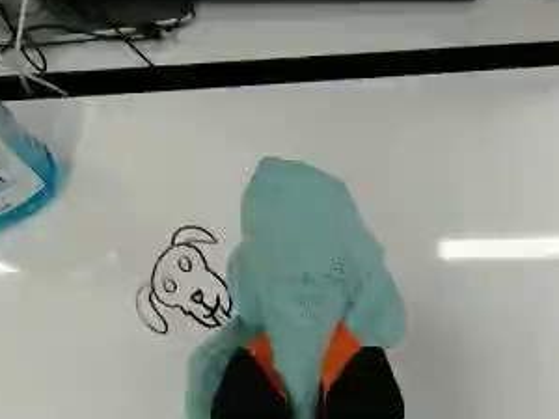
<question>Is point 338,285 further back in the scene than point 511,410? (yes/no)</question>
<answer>No</answer>
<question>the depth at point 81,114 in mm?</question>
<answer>443 millimeters</answer>
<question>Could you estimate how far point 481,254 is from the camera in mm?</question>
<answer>353 millimeters</answer>
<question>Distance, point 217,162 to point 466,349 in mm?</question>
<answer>261 millimeters</answer>
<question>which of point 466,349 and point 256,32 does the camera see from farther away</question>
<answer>Point 256,32</answer>
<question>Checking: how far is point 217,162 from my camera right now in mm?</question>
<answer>410 millimeters</answer>
